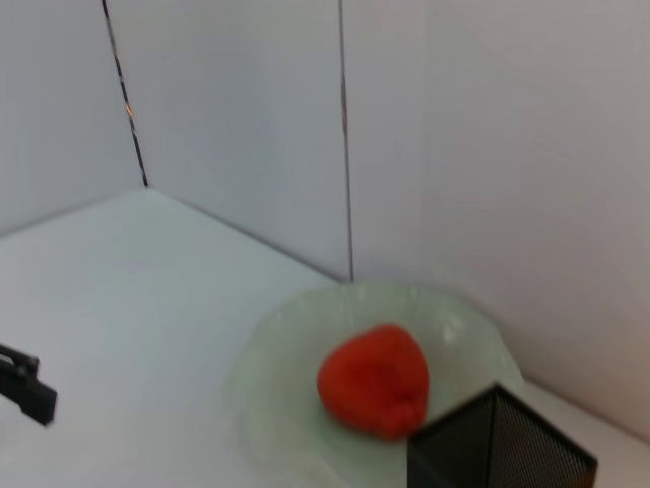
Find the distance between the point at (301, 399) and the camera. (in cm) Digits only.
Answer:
50.3
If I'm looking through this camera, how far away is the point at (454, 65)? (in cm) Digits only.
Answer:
46.4
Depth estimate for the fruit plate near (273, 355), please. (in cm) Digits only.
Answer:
51.0
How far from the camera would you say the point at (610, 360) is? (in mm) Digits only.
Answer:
463
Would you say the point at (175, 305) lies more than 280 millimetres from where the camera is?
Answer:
yes
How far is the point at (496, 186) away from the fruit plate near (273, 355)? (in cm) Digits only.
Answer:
22.5
